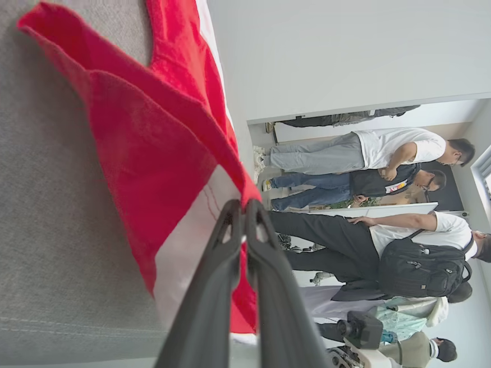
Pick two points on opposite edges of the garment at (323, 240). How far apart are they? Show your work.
Physical size ≈ 34.4 cm
Edge pixels: (321, 270), (326, 215)
Size in the image = √((326 - 321)² + (270 - 215)²) = 55 px
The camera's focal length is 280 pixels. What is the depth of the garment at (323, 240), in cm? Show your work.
Distance from the camera = focal length × physical size / size in the image = 280 × 34.4 / 55 = 175.1 cm
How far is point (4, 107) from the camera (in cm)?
12.0
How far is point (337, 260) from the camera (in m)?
1.630
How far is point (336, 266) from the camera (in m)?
1.634
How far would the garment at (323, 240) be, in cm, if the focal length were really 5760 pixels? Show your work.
Distance from the camera = focal length × physical size / size in the image = 5760 × 34.4 / 55 = 3602.6 cm
